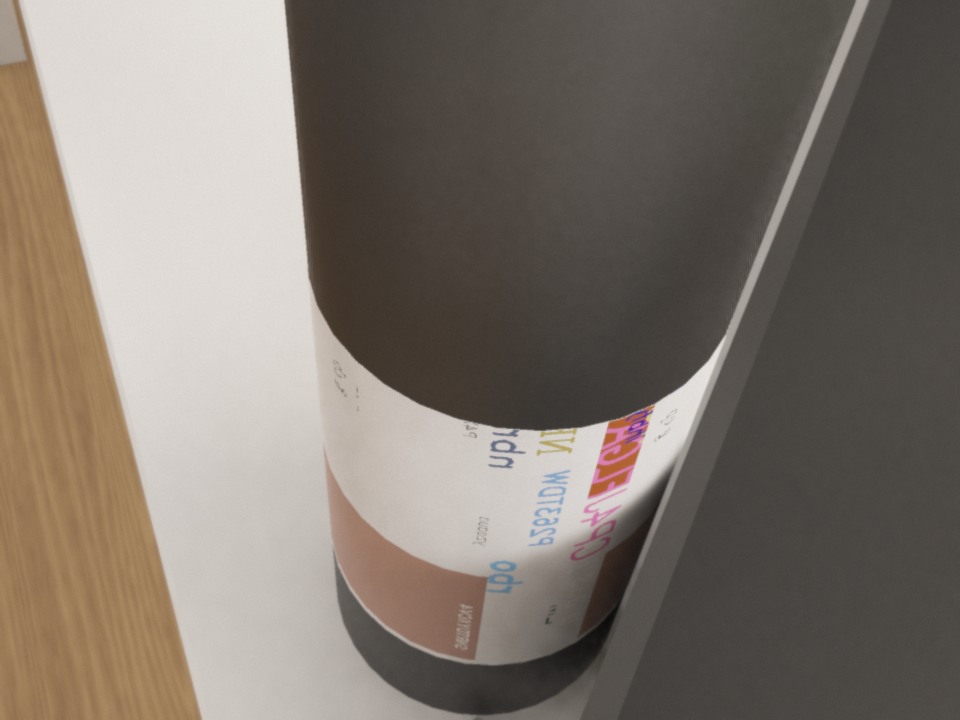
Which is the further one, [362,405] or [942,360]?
[942,360]

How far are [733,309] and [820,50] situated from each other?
0.216 feet

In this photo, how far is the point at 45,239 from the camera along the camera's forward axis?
1613 mm

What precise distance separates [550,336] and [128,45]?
1.218 ft

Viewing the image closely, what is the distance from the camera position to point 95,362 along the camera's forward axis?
4.916ft

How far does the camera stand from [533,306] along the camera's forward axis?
0.182m

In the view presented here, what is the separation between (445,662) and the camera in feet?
1.007

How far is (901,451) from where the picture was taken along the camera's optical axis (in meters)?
0.396

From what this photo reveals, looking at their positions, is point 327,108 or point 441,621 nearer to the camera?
point 327,108

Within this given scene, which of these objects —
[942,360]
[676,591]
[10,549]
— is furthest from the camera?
[10,549]

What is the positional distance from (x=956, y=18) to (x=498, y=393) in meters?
0.432

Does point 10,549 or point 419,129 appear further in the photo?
point 10,549

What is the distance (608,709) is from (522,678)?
0.333 ft

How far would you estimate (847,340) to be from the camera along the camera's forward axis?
0.422m

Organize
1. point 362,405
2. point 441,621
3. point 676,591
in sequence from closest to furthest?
1. point 362,405
2. point 441,621
3. point 676,591

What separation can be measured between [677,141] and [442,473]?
0.096m

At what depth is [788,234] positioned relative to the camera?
0.291 metres

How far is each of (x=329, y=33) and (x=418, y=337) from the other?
56mm

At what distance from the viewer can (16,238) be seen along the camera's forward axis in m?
1.610

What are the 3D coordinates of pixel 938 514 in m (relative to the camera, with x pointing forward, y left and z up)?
(0.382, -0.151, -0.051)

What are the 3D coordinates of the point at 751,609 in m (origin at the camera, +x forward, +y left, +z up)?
(0.358, -0.084, -0.077)

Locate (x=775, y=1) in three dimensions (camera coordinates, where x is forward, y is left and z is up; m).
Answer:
(0.150, -0.038, 0.046)

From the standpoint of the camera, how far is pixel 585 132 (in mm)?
152
